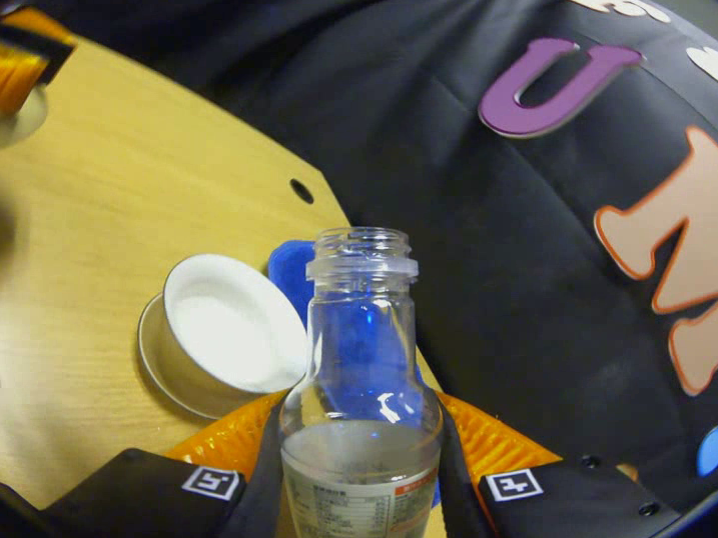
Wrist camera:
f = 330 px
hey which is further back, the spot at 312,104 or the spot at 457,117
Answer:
The spot at 312,104.
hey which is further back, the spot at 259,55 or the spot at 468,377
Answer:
The spot at 259,55.
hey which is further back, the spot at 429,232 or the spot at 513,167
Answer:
The spot at 429,232.
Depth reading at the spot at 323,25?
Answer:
Approximately 559 mm.
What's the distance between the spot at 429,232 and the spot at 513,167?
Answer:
Approximately 196 mm.
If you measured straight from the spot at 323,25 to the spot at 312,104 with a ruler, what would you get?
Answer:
Approximately 252 mm.
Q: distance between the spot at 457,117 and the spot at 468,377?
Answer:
Approximately 537 mm.
